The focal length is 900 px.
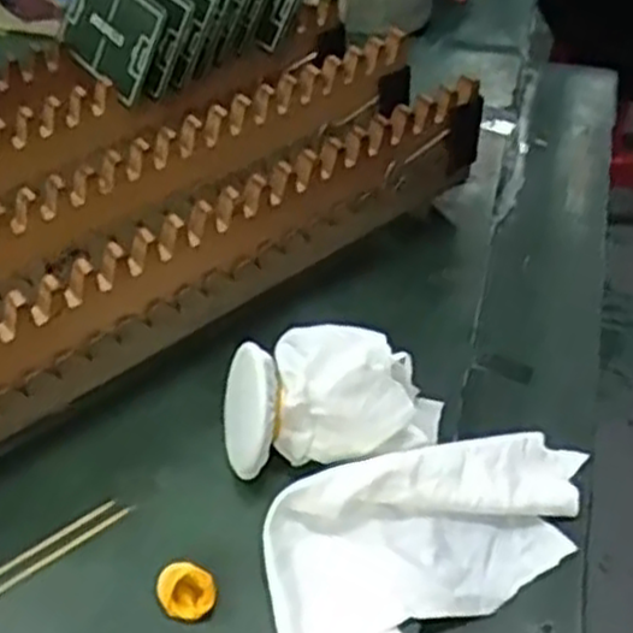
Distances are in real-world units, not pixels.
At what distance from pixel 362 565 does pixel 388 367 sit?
0.078 metres

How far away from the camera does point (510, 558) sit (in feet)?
1.207

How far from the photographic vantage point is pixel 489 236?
47.8 centimetres

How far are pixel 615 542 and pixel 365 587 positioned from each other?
0.904m

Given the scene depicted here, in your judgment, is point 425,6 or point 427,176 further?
point 425,6

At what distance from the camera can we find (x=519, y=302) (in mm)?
461

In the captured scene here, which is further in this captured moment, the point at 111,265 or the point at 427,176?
the point at 427,176

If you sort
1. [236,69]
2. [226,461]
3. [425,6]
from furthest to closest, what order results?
[425,6]
[236,69]
[226,461]

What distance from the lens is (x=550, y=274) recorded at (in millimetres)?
493

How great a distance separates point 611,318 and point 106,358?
3.887 ft

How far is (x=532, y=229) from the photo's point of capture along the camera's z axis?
1.670 ft

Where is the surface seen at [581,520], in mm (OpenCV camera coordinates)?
(110, 84, 375)

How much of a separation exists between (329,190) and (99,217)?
106mm

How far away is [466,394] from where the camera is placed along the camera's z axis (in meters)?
0.430

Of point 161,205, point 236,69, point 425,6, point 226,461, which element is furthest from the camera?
point 425,6

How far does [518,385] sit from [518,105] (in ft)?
0.699

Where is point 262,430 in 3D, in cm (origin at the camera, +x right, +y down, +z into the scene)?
(-2.1, 4.5, 35.8)

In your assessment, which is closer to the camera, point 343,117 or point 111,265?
point 111,265

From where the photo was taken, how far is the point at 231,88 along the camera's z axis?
18.86 inches

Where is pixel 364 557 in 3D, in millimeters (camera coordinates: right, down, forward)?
(19, 94, 354)

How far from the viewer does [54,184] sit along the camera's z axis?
0.391m

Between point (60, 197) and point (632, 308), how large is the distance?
1.204 m

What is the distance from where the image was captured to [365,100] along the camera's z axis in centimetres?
47.5
